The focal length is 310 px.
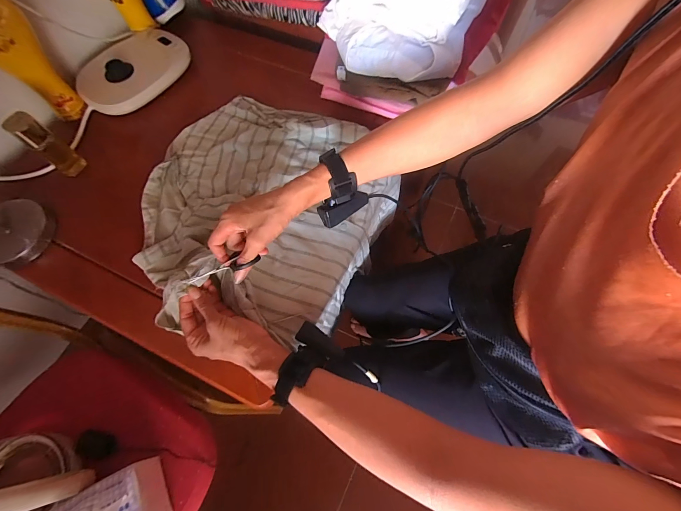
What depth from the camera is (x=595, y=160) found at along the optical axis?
227 mm

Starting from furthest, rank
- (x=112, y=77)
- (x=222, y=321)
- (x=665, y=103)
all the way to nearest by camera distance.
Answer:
(x=112, y=77) > (x=222, y=321) > (x=665, y=103)

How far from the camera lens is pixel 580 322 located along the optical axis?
0.764 ft

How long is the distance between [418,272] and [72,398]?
0.662 m

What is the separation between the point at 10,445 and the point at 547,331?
0.790 m

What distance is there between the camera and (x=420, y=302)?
0.541 m

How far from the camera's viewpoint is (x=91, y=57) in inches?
23.58

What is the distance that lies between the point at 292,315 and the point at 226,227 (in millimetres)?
157

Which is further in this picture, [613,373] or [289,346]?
[289,346]

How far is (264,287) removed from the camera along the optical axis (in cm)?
48.1

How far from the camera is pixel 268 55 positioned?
2.194 feet

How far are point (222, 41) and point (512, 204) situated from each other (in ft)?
3.012

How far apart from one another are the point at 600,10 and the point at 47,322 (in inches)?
35.45

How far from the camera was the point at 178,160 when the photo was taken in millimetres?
559

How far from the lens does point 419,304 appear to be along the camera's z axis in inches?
21.40

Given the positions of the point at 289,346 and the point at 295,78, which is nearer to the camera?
the point at 289,346

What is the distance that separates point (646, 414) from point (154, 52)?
86.4 centimetres

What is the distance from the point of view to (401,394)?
459mm

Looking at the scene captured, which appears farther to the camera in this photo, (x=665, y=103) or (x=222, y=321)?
(x=222, y=321)

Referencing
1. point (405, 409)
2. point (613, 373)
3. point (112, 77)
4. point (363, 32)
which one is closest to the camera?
point (613, 373)

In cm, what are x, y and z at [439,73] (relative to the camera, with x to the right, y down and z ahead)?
(15.1, -27.8, 47.9)

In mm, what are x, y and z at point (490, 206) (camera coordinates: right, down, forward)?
(494, -160, 1030)

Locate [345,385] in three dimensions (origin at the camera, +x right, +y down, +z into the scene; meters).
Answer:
(0.006, 0.154, 0.372)
